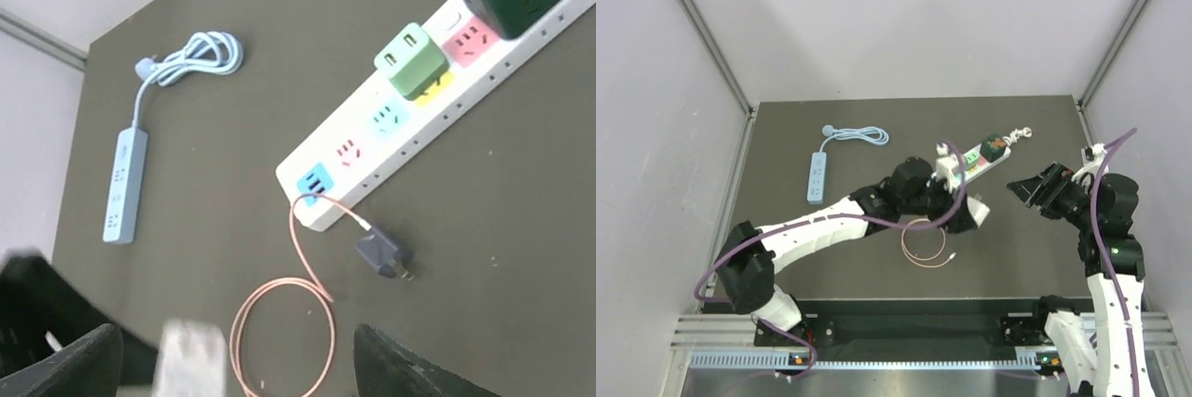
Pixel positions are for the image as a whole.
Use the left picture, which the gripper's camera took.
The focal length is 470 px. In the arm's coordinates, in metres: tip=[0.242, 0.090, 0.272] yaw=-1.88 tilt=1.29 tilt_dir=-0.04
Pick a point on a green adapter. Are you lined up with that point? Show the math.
Green adapter: at (407, 61)
Going straight down, the gripper lands at: (490, 380)
Offset right in the image ≈ 0.000 m
Offset up in the image ≈ 0.225 m
Image right, in the arm's axes = (cos(yaw), sin(yaw)) = (cos(-1.88), sin(-1.88)) = (-0.304, -0.953)
Image up, in the arm's axes = (-sin(yaw), cos(yaw)) = (0.953, -0.304)
Move = offset right * image right + offset up * image up = 0.000 * (-0.304, -0.953) + 0.225 * (0.953, -0.304) = (0.214, -0.068) m
New position = tip + move = (0.242, 0.090) + (0.214, -0.068) = (0.456, 0.022) m
Length of the move = sqrt(0.214^2 + (-0.068)^2) = 0.225 m
Lined up (within 0.02 m)? 0.225 >= 0.02, so no
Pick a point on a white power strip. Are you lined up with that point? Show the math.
White power strip: at (431, 109)
Going straight down, the gripper lands at: (490, 380)
Offset right in the image ≈ -0.003 m
Offset up in the image ≈ 0.209 m
Image right, in the arm's axes = (cos(yaw), sin(yaw)) = (cos(-1.88), sin(-1.88)) = (-0.304, -0.953)
Image up, in the arm's axes = (-sin(yaw), cos(yaw)) = (0.953, -0.304)
Move = offset right * image right + offset up * image up = -0.003 * (-0.304, -0.953) + 0.209 * (0.953, -0.304) = (0.200, -0.061) m
New position = tip + move = (0.242, 0.090) + (0.200, -0.061) = (0.442, 0.029) m
Length of the move = sqrt(0.200^2 + (-0.061)^2) = 0.209 m
Lined up (within 0.02 m)? 0.209 >= 0.02, so no
